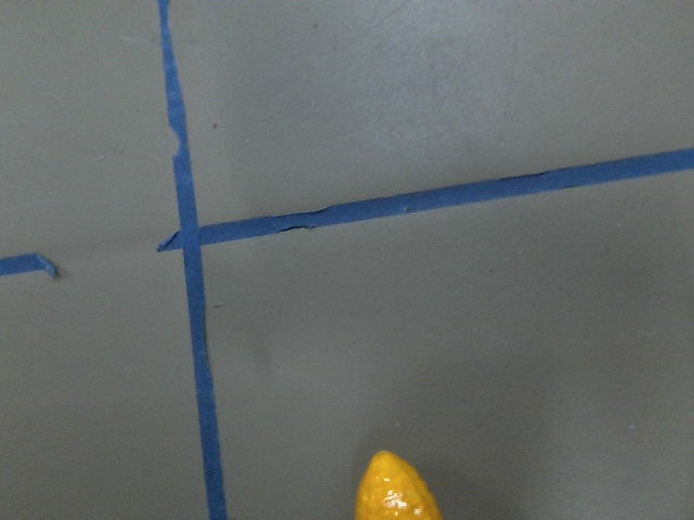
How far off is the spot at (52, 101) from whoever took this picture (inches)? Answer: 11.1 inches
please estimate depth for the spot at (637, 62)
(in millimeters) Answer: 239 millimeters
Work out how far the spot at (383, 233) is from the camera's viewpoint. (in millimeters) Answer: 251 millimeters
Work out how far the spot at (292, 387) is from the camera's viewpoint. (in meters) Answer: 0.253 meters
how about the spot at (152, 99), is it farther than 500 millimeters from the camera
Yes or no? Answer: no
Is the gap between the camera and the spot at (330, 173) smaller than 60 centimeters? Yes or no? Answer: yes
